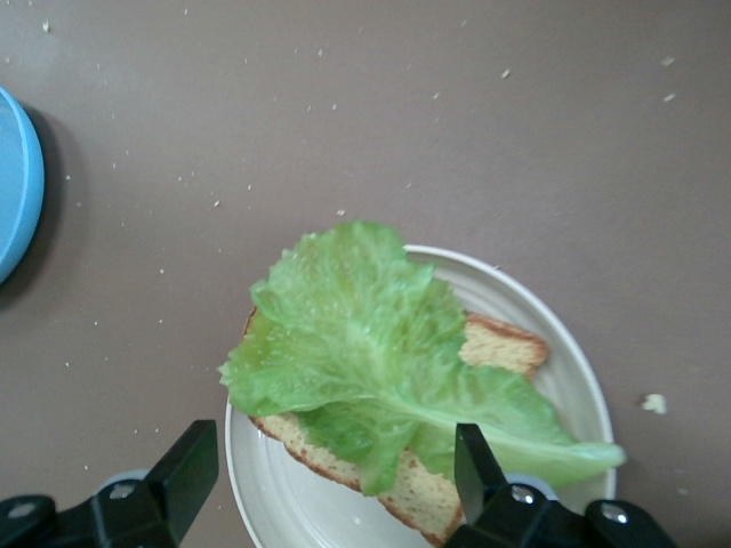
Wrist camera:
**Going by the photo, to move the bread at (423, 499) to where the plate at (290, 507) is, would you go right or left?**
Left.

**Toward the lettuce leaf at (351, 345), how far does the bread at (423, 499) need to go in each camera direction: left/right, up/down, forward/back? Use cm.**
3.5 cm to the left, then 8.0 cm up, then 2.0 cm back.

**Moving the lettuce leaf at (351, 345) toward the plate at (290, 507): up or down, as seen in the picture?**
Down.

